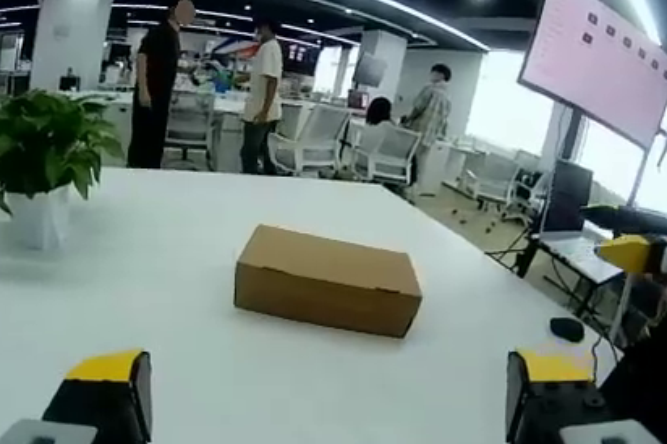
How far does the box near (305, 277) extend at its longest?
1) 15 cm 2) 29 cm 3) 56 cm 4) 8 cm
2) 29 cm
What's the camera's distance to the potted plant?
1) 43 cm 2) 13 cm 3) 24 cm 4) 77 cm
1) 43 cm
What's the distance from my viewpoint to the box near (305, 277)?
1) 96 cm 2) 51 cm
2) 51 cm
